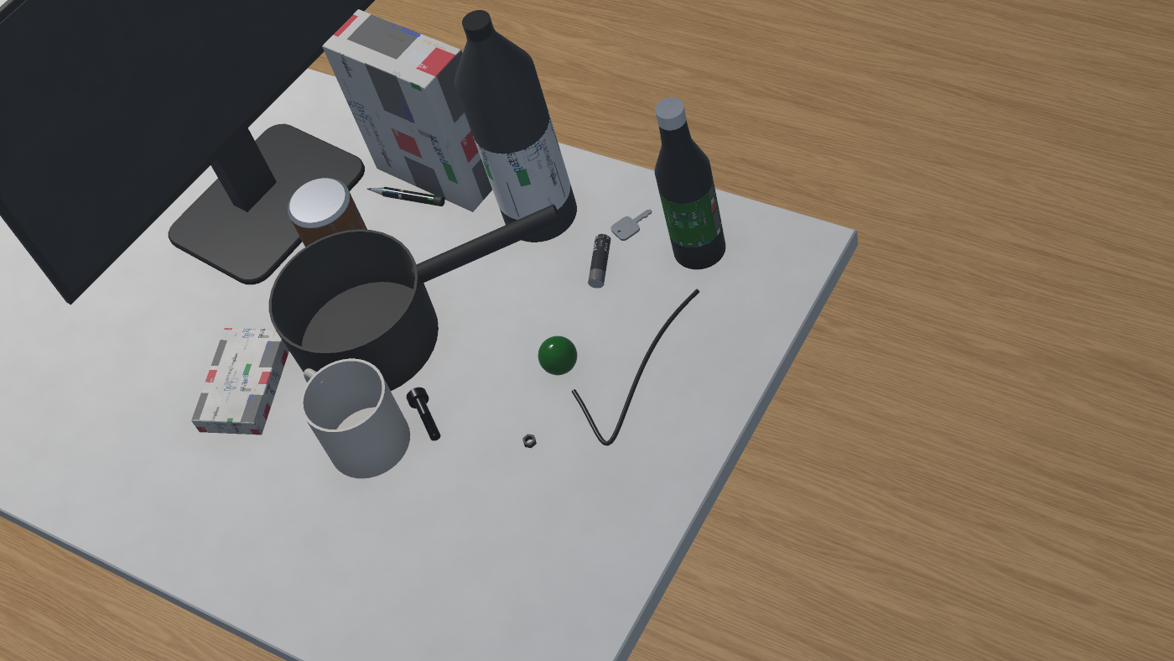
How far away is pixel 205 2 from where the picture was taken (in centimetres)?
173.2

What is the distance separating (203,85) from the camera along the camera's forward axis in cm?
177.8

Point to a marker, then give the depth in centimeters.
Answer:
(409,195), 189.7 centimeters

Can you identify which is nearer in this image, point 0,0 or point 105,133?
point 105,133

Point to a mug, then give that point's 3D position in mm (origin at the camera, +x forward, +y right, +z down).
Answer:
(347,405), at (1716, -263, 82)

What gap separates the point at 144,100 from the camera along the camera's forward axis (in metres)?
1.717

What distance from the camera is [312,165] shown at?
1.961 m

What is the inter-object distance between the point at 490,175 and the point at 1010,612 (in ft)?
3.121

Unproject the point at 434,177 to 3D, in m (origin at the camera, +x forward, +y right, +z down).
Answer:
(1.866, -0.182, -0.183)

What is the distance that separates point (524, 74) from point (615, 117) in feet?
3.824

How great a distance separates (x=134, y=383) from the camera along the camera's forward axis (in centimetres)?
182.1

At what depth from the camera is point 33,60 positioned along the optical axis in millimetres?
1579

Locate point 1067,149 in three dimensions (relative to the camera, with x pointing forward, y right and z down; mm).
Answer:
(2563, 787, -296)

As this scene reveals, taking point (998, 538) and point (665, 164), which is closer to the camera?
point (665, 164)

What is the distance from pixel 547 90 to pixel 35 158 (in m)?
1.369

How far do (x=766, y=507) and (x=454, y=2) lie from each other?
4.271ft

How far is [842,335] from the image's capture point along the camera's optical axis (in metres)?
2.435

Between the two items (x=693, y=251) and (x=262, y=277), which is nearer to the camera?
(x=693, y=251)

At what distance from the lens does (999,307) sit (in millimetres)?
2409
